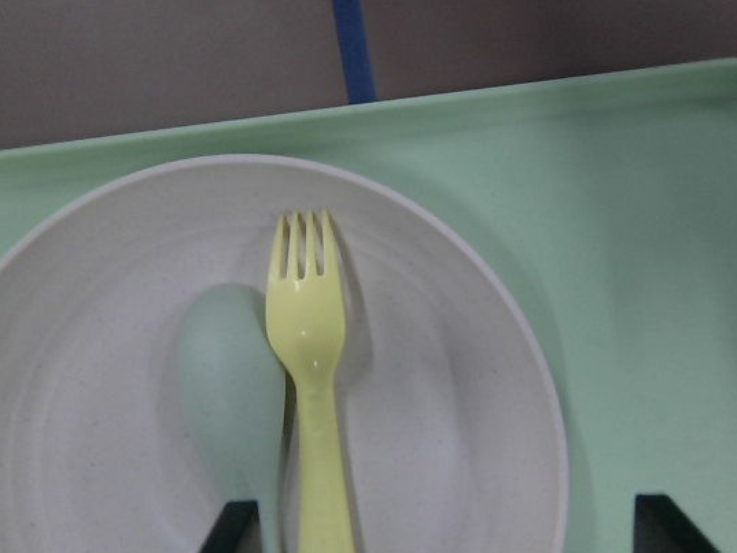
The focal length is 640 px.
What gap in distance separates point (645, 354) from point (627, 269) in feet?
0.097

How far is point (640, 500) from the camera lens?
0.140m

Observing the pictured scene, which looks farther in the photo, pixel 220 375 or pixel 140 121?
pixel 140 121

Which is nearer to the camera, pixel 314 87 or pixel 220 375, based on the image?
pixel 220 375

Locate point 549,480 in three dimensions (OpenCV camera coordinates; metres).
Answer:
(0.057, 0.065, 0.199)

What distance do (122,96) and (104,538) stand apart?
5.90 inches

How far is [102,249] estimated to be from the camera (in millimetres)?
207

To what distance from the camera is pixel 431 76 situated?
0.227 metres

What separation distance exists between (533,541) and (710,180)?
0.138 metres

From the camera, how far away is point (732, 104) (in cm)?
22.2

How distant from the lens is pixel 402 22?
229 mm

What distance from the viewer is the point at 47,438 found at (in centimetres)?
21.1

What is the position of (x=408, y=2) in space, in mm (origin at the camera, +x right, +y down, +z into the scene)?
(14, -99, 230)

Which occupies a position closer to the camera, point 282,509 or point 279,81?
point 282,509

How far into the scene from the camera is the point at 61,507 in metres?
0.211

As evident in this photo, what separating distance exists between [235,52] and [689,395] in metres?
0.198

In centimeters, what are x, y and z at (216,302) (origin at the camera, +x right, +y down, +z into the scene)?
(-4.9, 0.8, 20.6)

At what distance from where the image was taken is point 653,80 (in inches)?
8.68

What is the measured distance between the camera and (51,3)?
0.762ft

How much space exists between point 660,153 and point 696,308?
56 millimetres
